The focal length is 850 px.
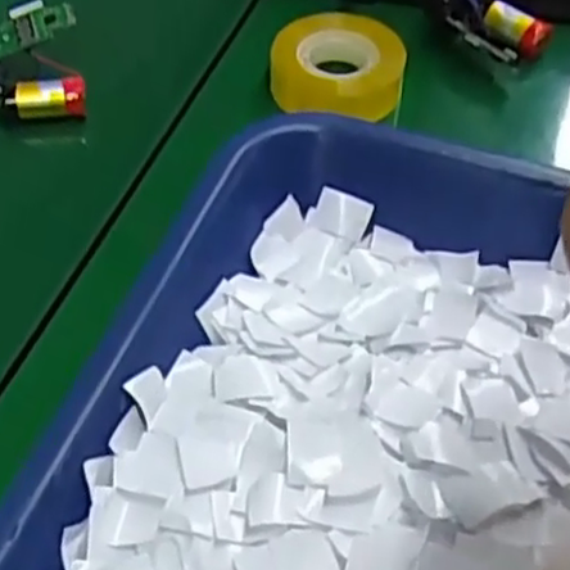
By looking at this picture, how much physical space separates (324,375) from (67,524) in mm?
87

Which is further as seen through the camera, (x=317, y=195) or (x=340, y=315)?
(x=317, y=195)

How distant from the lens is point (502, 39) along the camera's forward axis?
398 mm

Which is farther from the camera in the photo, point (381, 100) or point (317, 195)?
point (381, 100)

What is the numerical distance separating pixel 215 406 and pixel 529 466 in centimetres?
9.0

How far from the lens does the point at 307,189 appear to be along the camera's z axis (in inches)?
12.57

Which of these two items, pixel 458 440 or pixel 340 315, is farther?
pixel 340 315

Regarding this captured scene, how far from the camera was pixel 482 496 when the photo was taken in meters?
0.23

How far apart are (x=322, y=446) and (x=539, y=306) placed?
9.9 centimetres

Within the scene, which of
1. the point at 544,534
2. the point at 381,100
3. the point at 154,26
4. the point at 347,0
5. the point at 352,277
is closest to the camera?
the point at 544,534

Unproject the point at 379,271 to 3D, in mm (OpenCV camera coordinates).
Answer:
(33, -5, 300)

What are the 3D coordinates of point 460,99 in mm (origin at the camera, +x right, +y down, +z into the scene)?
(80, -85, 397)

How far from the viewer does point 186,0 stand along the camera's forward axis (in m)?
0.56

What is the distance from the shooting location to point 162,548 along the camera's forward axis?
224 mm

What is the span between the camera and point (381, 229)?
1.048 ft

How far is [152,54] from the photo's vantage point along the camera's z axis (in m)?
0.57

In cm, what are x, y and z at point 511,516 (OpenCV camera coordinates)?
(5.8, 6.0, 22.3)

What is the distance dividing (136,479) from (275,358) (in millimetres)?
58

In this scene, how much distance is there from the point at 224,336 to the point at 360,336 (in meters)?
0.04

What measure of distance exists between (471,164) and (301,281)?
0.07m

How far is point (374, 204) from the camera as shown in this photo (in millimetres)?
318

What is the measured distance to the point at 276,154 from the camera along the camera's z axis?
311 mm

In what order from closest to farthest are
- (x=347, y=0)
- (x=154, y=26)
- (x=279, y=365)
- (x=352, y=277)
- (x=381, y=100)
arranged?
(x=279, y=365)
(x=352, y=277)
(x=381, y=100)
(x=347, y=0)
(x=154, y=26)
